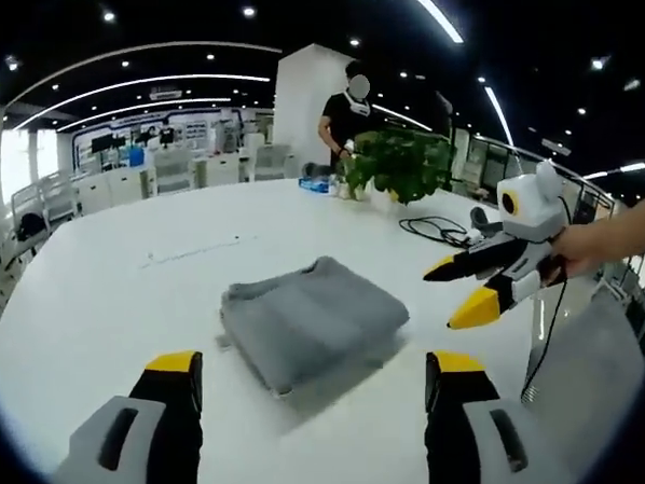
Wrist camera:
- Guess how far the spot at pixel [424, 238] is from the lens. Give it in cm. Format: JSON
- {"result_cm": 60.3}
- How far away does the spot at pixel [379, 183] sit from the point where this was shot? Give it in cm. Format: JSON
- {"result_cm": 69.1}
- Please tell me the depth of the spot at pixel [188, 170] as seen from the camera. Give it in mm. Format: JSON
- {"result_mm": 2239}
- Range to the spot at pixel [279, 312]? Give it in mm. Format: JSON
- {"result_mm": 251}
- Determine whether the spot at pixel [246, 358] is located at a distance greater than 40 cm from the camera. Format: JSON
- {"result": false}
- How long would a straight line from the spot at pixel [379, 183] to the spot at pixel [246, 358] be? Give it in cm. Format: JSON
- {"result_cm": 62.2}
